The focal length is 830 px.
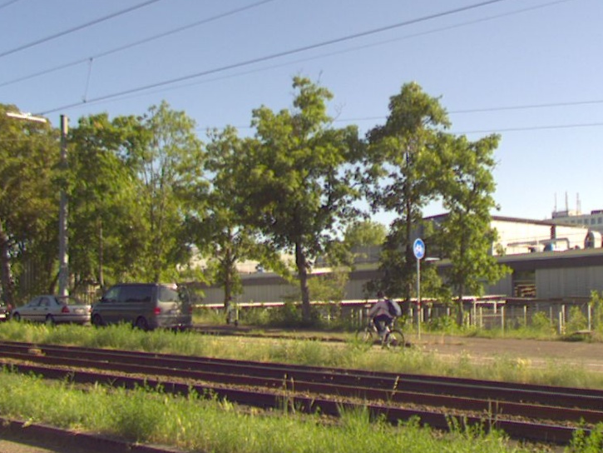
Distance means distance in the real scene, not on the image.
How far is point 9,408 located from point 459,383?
758 cm

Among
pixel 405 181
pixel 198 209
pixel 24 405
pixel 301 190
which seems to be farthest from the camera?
pixel 198 209

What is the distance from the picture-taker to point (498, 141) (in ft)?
110

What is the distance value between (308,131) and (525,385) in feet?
78.5

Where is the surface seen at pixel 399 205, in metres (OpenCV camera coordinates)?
(4.01, -0.84, 33.97)

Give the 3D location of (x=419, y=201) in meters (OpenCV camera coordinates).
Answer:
(4.85, -0.96, 34.04)

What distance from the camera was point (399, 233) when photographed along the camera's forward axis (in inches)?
1358

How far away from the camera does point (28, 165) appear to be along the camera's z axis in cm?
4866

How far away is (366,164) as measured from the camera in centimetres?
3707

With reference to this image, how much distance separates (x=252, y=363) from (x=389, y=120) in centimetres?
2008

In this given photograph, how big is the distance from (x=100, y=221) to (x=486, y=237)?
20636 mm

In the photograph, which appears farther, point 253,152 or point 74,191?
point 74,191

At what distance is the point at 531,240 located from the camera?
70.1 m

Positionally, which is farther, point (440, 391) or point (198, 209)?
point (198, 209)

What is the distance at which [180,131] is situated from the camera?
48.3 m

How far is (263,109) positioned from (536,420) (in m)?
26.4

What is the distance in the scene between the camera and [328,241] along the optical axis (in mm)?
34331

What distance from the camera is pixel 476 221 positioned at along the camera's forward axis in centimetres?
3373

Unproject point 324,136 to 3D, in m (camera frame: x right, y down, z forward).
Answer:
(0.99, -3.64, 35.29)

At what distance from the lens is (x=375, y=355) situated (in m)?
15.8

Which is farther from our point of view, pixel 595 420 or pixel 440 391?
pixel 440 391

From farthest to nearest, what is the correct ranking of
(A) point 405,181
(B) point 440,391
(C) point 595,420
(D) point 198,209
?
(D) point 198,209, (A) point 405,181, (B) point 440,391, (C) point 595,420

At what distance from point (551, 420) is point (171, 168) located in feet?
143
